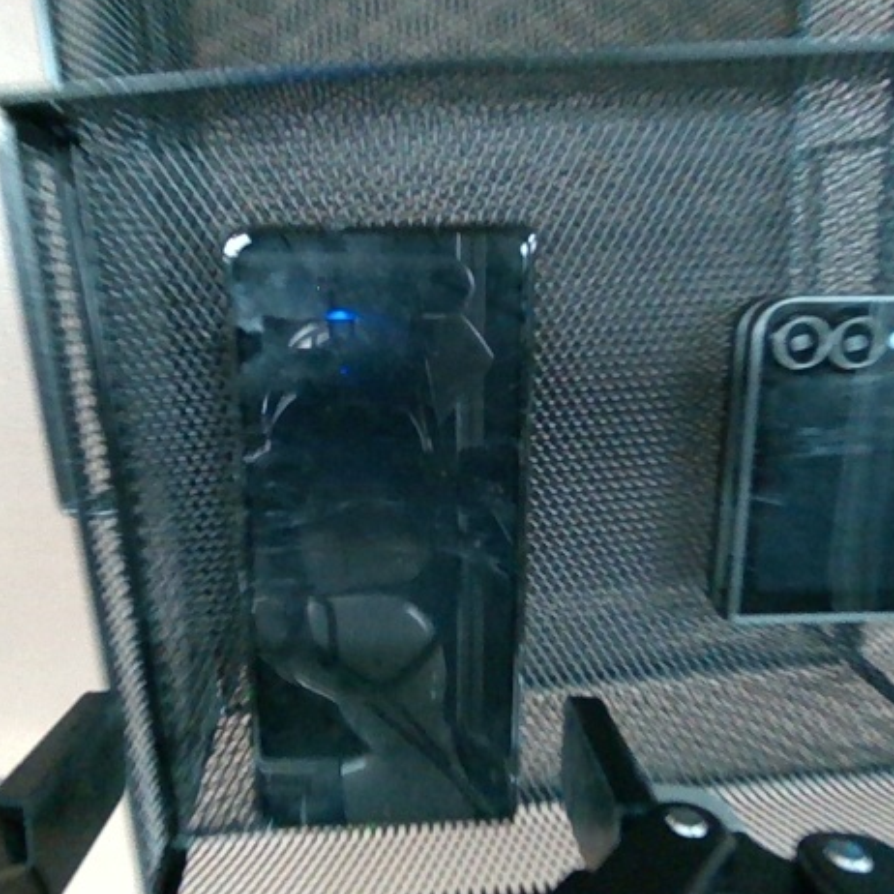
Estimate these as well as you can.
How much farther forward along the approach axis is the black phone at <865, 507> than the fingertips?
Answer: 0.9 inches
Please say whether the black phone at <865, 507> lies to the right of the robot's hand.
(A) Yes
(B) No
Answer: A
